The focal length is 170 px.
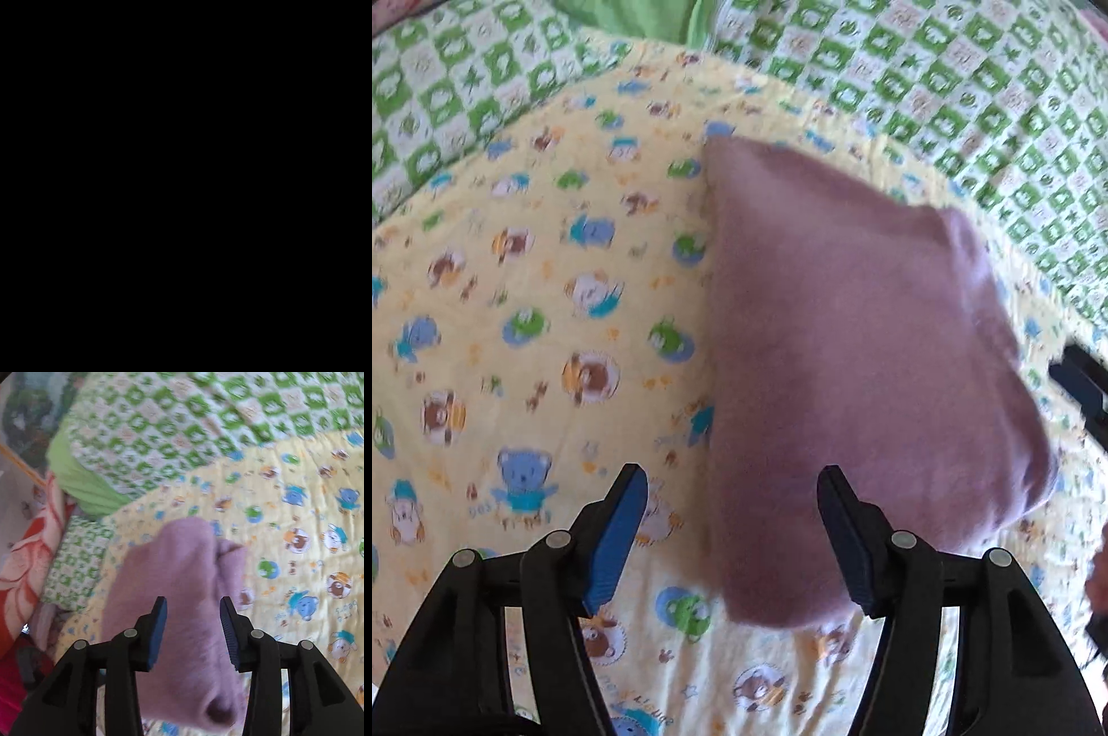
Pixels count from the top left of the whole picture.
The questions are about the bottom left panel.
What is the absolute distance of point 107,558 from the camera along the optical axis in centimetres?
49.5

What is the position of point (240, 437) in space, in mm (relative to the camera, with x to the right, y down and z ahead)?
(99, -205, 242)

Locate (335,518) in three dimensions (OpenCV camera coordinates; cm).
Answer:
(17.2, -4.2, 13.4)

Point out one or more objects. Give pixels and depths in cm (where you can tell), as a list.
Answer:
- garment (183, 585)
- green pillow (82, 481): 44.7 cm
- green-and-white checked quilt (194, 422): 23.8 cm
- orange floral blanket (11, 585)
- small checked cushion (76, 565): 49.4 cm

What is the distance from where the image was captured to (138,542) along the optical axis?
1.285 ft

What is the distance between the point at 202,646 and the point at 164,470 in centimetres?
36.0

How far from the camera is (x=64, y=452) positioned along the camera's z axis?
344mm

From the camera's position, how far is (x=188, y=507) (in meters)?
0.309

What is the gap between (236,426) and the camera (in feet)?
0.730

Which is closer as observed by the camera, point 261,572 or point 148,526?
point 261,572

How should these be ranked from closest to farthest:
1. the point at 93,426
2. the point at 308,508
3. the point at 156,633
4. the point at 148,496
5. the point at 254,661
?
1. the point at 254,661
2. the point at 156,633
3. the point at 308,508
4. the point at 93,426
5. the point at 148,496

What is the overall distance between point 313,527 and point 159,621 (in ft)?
0.608

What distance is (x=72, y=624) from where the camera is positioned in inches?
19.40

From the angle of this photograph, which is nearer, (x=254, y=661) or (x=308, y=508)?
(x=254, y=661)

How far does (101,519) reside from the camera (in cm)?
58.8

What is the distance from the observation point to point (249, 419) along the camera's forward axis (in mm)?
203

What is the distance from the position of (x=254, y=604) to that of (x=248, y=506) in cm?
12.9

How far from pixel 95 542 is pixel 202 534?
45.4 cm
